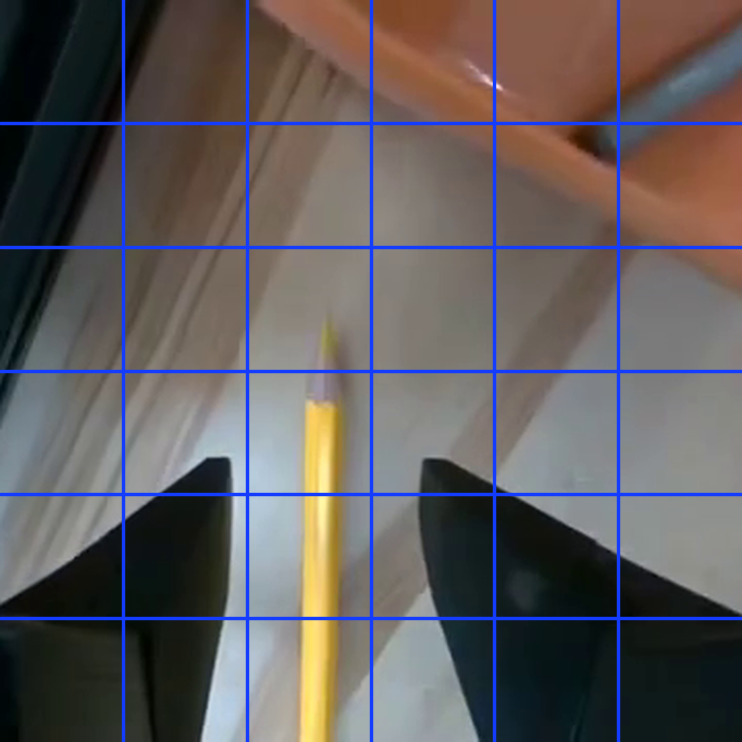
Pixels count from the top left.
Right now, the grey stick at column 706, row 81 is 3.7 inches from the gripper tips.
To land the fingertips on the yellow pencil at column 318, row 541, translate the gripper 0.1 inches to the left, 0.9 inches down and 0.8 inches forward.
